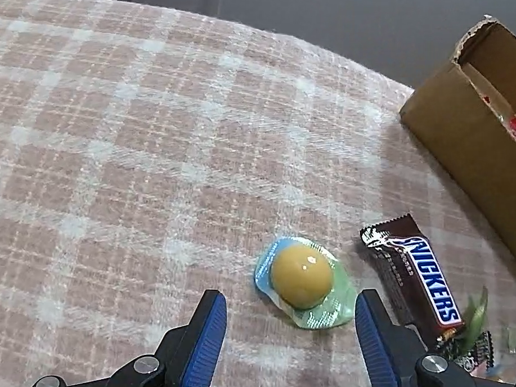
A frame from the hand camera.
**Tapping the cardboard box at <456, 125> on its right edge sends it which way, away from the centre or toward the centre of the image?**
toward the centre

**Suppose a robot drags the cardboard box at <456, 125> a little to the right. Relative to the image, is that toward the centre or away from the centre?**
away from the centre

